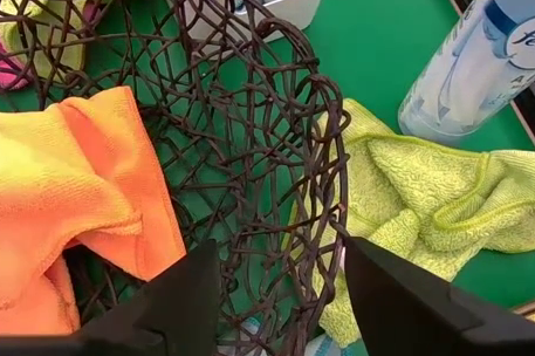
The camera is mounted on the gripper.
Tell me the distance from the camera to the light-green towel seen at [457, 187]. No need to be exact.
It's 28 centimetres away.
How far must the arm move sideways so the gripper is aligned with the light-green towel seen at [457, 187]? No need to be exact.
About 14 centimetres to the right.
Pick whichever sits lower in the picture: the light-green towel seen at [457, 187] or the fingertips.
In the picture, the fingertips appear lower than the light-green towel seen at [457, 187].
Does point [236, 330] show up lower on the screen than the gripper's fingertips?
Yes.
